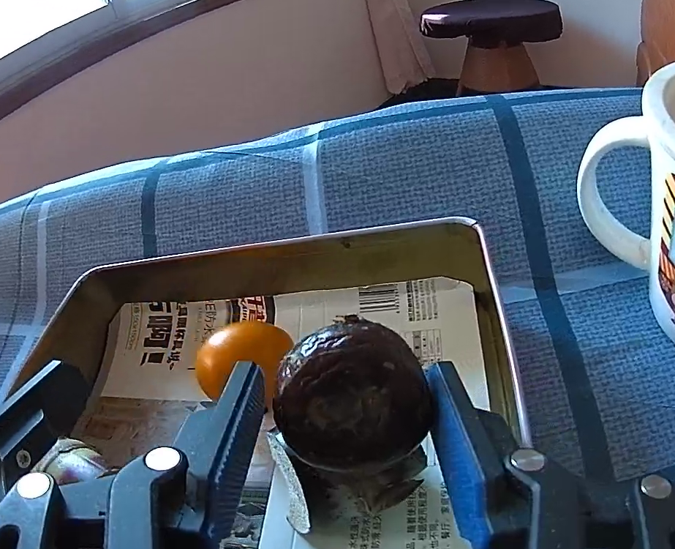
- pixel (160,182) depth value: 10.1 inches.
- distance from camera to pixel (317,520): 5.5 inches.
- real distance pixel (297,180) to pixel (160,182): 3.6 inches.
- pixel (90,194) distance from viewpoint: 10.7 inches.
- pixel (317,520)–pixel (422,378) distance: 2.8 inches.
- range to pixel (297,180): 9.1 inches.
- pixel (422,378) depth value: 4.3 inches.
